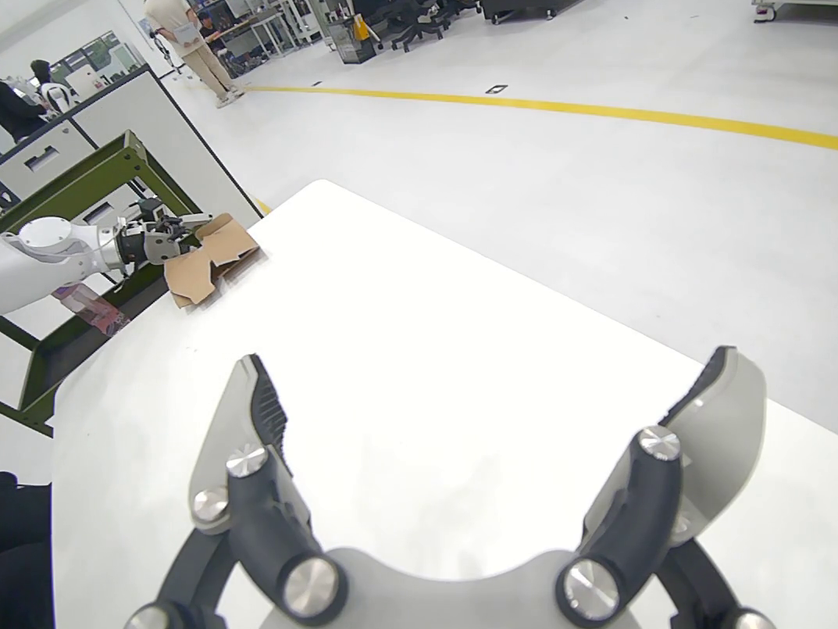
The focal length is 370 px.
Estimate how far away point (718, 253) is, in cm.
110.4
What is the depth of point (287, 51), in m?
4.213
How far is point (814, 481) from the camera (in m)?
0.216
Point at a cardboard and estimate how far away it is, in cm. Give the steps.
Position in the image: (190, 276)
Endpoints: (171, 293), (241, 225)
Size in the image = √((241 - 171)² + (293 - 225)²) = 98 px
Real size ≈ 15.1 cm
Depth = focal length · real size / size in the image = 370 · 15.1 / 98 = 57.0 cm
